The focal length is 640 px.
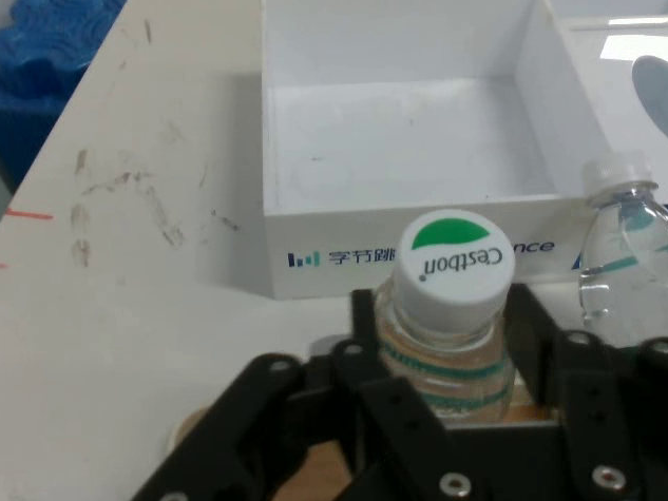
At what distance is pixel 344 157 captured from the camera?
0.46 m

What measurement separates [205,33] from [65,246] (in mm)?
234

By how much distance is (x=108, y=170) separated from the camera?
45.2 centimetres

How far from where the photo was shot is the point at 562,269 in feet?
1.28

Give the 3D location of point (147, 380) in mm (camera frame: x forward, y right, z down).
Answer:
(361, -105, 73)

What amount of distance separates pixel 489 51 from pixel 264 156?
0.22 meters

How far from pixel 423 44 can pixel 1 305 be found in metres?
0.34

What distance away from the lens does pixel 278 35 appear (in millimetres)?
461

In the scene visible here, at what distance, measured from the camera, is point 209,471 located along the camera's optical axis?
0.11 m

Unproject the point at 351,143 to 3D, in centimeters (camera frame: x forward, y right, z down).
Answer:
(46.6, 1.3, -7.8)

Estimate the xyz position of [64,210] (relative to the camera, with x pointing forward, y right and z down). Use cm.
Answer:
(43.1, -18.0, -2.7)

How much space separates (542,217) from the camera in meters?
0.34

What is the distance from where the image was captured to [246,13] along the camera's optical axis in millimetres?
564

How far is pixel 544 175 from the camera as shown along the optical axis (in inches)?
17.61

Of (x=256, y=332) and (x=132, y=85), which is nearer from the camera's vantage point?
(x=256, y=332)

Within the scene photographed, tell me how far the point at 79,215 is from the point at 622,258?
13.02 inches

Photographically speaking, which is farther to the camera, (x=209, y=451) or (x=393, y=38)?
(x=393, y=38)

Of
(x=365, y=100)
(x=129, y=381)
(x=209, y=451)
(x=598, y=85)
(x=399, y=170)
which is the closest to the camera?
(x=209, y=451)

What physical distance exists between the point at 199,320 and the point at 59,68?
0.31 metres

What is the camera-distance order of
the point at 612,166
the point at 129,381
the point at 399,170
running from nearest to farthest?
the point at 612,166 → the point at 129,381 → the point at 399,170

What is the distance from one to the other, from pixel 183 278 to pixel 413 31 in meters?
0.24

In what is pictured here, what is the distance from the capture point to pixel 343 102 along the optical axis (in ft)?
1.61
